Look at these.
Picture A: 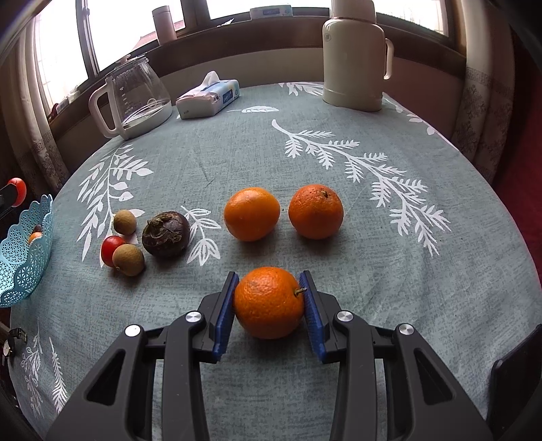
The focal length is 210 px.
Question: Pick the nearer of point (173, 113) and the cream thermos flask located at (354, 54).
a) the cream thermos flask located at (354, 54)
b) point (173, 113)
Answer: a

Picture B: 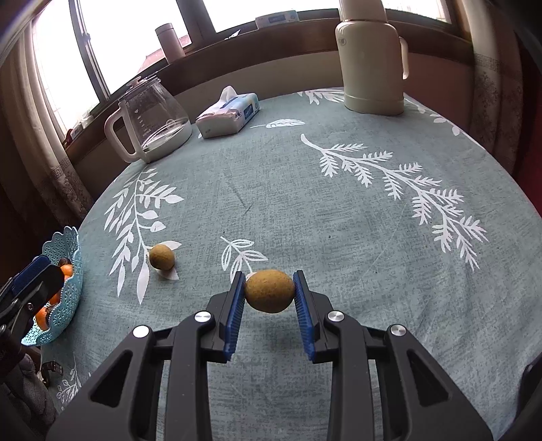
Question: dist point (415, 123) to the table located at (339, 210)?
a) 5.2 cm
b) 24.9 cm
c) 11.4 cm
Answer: b

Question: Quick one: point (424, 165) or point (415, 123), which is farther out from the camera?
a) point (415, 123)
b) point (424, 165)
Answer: a

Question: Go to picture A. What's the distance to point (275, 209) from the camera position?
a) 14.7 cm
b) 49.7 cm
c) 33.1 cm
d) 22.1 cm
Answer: a

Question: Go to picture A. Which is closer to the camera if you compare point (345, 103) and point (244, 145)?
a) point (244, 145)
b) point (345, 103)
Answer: a

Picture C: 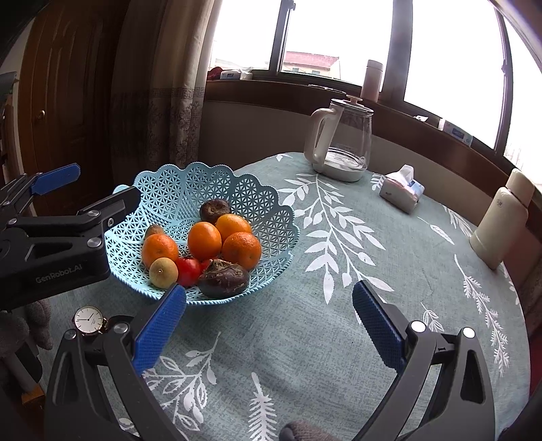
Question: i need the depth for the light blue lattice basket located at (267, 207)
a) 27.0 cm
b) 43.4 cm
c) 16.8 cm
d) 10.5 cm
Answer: a

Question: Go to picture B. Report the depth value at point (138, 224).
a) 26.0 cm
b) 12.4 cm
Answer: a

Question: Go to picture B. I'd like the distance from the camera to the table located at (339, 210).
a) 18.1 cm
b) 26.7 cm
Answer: a

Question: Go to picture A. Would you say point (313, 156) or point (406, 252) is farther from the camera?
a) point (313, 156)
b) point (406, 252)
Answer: a

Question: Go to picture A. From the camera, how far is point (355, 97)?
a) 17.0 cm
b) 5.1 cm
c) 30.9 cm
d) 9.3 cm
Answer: c

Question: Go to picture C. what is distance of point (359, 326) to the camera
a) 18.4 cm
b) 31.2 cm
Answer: a

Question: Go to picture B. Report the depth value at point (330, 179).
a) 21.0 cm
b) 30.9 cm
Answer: a

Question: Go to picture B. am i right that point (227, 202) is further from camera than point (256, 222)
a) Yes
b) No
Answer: a

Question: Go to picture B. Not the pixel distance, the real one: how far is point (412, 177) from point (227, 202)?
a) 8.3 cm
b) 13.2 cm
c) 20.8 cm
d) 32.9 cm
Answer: c

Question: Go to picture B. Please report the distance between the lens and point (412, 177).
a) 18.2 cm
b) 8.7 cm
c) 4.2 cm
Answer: a

